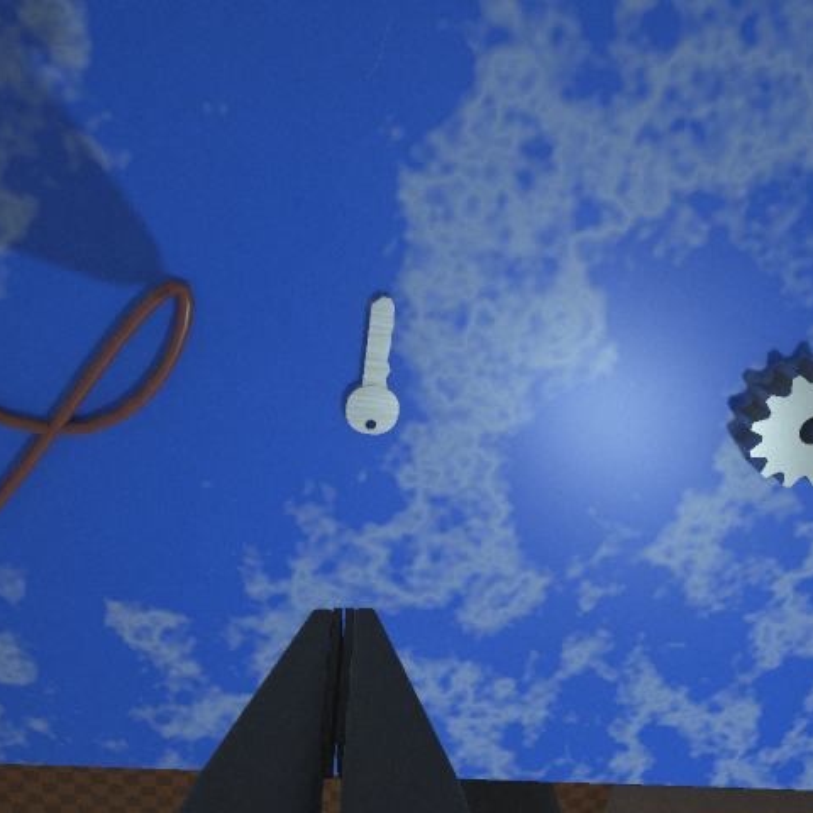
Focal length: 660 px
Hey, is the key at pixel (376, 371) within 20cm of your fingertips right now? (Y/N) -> Y
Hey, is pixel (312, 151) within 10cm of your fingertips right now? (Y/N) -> N
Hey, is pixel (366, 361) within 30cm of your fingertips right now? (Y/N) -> Y
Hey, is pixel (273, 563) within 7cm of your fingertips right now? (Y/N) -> N
